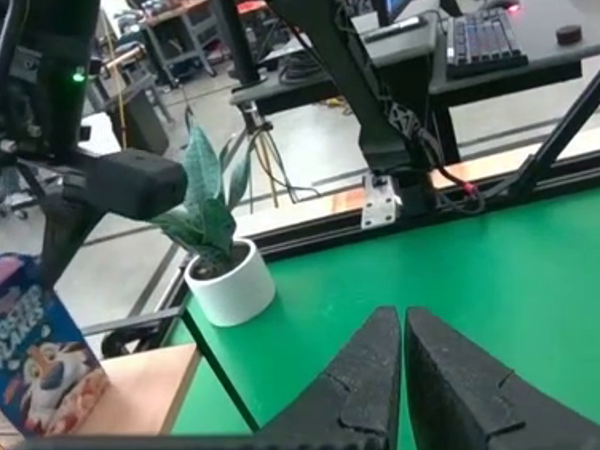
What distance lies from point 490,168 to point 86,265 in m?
2.999

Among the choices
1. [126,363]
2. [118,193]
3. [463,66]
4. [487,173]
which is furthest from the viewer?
[463,66]

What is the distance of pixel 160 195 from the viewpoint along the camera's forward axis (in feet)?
0.989

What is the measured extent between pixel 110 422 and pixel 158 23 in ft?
19.320

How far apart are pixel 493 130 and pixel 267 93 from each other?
2070mm

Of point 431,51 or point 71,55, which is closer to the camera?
point 71,55

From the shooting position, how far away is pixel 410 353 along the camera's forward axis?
89mm

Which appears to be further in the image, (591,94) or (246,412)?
(591,94)

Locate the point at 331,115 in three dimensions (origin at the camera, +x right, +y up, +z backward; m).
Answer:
(0.262, 0.885, -4.214)

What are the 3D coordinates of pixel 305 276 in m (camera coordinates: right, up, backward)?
(0.009, -0.072, -0.717)

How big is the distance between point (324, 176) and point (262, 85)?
205.8 cm

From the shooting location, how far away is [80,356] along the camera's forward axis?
0.390 metres

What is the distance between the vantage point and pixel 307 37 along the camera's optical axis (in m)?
0.544

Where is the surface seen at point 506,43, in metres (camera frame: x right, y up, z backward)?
(0.431, 0.378, -1.045)

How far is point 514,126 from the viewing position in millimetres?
2812

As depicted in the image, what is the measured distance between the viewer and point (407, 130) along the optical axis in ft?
2.091

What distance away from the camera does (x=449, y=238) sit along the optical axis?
2.196 feet

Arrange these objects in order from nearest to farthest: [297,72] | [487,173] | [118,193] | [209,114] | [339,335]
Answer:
[118,193] < [339,335] < [487,173] < [297,72] < [209,114]

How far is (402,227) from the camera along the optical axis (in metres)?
0.729

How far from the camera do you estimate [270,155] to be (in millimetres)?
1397

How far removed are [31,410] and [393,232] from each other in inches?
19.87

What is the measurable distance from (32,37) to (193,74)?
6.070 meters

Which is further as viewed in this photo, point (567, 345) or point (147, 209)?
point (567, 345)
